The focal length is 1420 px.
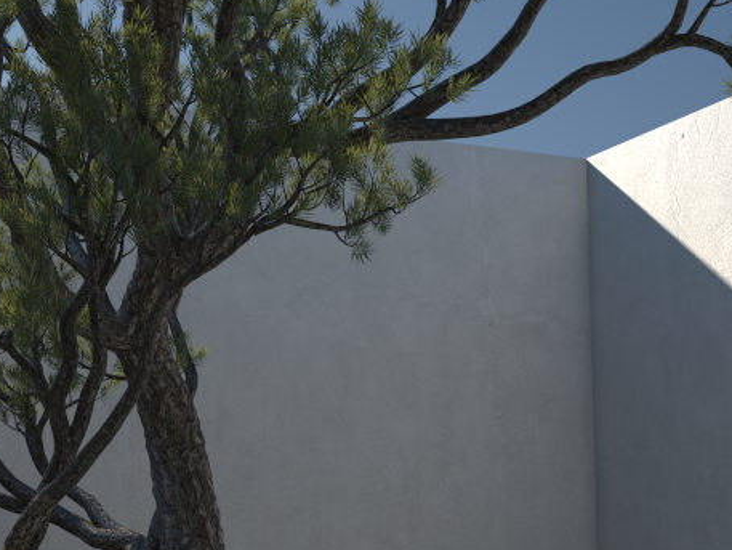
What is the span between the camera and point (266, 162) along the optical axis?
205 cm

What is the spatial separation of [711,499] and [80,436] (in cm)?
426

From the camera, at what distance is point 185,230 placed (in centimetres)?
317

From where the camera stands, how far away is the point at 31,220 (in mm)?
2065

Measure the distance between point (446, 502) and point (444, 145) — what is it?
5.39 feet

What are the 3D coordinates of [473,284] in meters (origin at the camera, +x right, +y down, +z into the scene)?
(0.49, 0.05, 6.61)

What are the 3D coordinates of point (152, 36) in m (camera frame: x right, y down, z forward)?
(-0.36, -0.40, 2.44)

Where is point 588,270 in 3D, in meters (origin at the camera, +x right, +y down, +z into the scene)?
(1.07, -0.02, 6.93)

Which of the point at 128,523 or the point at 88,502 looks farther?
the point at 128,523

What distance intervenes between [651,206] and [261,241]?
1788 millimetres

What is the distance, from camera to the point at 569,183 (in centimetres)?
697

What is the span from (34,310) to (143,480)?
3.38 meters

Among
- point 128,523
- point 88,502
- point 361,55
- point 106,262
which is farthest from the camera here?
point 128,523

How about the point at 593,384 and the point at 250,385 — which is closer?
the point at 250,385

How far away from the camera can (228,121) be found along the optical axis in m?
2.15

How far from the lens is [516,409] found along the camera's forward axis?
661 cm

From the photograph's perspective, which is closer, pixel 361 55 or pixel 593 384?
pixel 361 55

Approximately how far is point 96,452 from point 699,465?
4352 millimetres

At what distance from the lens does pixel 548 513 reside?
6.59 meters

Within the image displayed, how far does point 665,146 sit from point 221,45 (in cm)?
452

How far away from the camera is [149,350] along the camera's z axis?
7.13ft

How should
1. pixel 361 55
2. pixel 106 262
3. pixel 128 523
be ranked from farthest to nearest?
1. pixel 128 523
2. pixel 106 262
3. pixel 361 55

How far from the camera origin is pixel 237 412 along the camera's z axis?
5959mm
